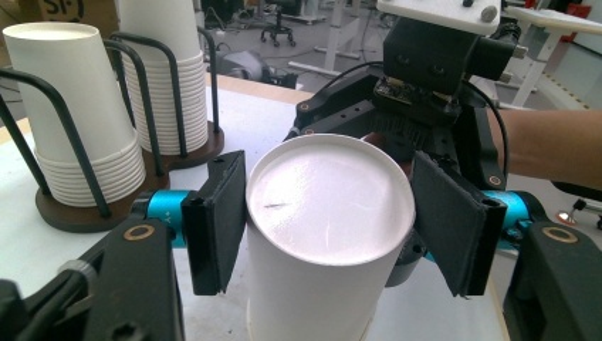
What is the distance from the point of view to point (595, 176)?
0.256m

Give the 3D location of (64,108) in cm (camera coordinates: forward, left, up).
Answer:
(19.2, 14.9, 3.9)

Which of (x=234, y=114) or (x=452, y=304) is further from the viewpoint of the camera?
(x=234, y=114)

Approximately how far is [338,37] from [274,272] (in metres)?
2.722

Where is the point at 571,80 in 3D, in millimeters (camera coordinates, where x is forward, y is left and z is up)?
(3219, -2845, 948)

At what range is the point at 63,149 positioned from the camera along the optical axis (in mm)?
228

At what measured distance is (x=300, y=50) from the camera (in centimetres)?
319.7

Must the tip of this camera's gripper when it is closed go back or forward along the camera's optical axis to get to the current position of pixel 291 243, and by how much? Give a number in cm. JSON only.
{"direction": "back", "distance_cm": 3.2}

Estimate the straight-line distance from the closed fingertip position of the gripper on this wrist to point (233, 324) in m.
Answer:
0.142

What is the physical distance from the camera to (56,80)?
20.3cm

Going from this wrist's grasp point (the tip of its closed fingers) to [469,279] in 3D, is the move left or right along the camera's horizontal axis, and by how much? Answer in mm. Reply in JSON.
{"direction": "right", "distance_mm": 30}

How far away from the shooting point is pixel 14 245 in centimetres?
23.5

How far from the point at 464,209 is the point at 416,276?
0.205 m

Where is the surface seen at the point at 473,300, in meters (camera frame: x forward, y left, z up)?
(0.240, -0.135, -0.102)

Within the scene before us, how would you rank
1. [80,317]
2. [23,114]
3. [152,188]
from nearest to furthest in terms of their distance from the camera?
[80,317] < [152,188] < [23,114]

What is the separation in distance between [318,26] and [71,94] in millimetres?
4559

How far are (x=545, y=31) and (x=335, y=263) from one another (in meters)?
3.192

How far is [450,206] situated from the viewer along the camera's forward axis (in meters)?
0.078

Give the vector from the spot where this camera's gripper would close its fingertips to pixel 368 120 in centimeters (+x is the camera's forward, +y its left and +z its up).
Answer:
(6.5, -2.9, 3.6)

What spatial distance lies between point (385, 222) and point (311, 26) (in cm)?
459.8

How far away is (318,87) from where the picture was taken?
7.704 feet

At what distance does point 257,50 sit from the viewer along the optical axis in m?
2.996

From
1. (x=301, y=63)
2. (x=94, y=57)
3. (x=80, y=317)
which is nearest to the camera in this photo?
(x=80, y=317)

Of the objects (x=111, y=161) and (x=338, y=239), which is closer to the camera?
(x=338, y=239)

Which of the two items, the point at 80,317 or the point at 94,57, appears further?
the point at 94,57

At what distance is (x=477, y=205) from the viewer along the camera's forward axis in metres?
0.069
